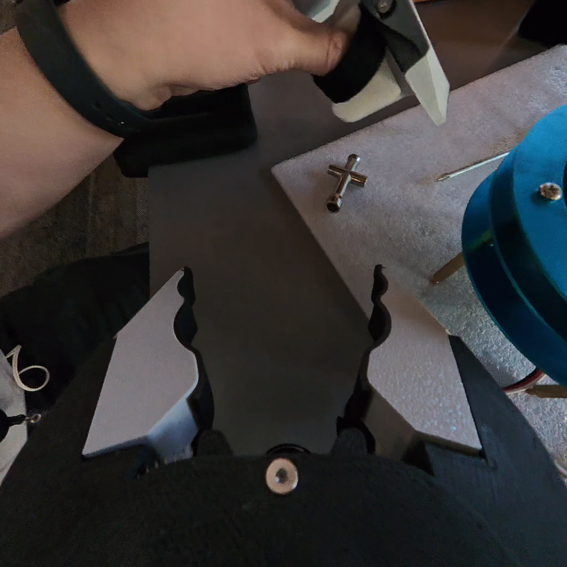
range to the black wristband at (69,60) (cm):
13.1
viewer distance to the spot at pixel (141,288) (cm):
31.1
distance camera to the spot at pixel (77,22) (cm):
12.8
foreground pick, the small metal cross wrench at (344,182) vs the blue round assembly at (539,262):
blue round assembly
